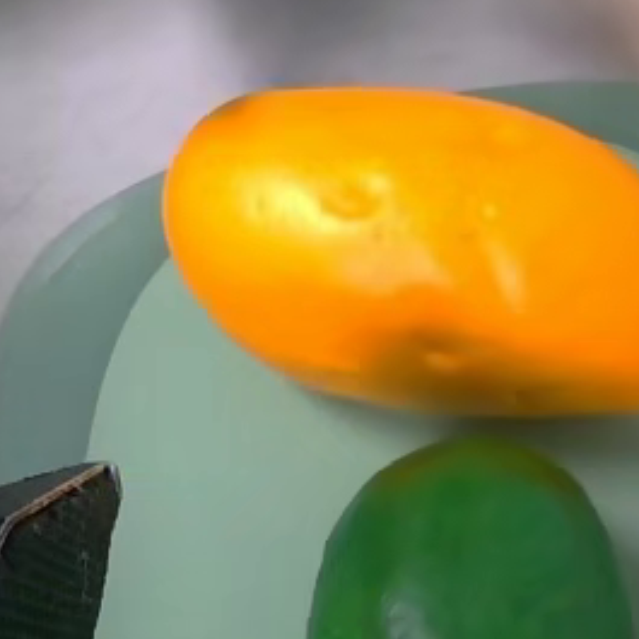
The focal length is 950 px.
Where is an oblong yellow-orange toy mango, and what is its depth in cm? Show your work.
Position in the image: (413, 249)
Edges: (424, 409), (457, 97)
Span in pixels = √((457 - 424)² + (409 - 97)²) = 314 px
Actual span ≈ 5.9 cm
Depth = focal length × actual span / span in pixels = 950 × 5.9 / 314 = 17.9 cm
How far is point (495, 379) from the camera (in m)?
0.168
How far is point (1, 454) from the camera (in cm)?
21.5
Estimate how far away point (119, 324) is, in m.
0.229
